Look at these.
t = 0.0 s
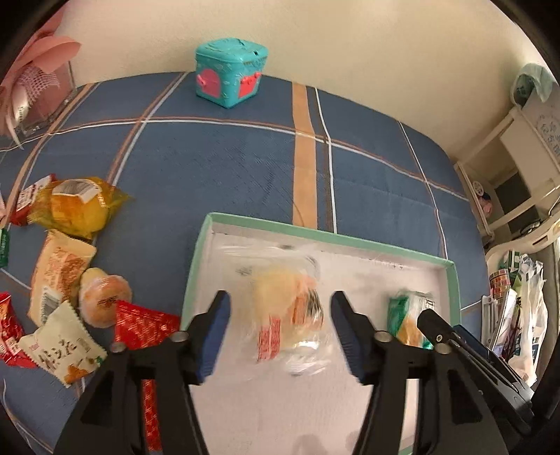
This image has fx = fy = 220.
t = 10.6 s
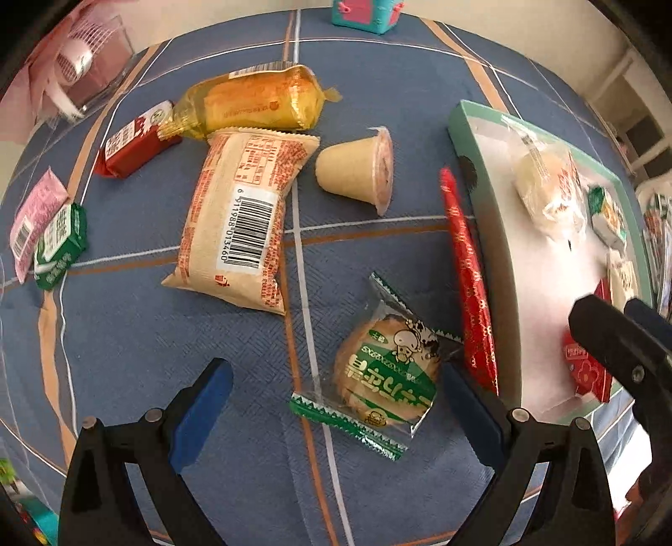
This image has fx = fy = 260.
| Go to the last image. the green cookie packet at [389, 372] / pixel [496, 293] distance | 9.4 centimetres |
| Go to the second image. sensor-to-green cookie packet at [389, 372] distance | 11.1 centimetres |
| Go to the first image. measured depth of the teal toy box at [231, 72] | 20.5 centimetres |
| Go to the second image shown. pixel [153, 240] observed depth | 14.1 centimetres |
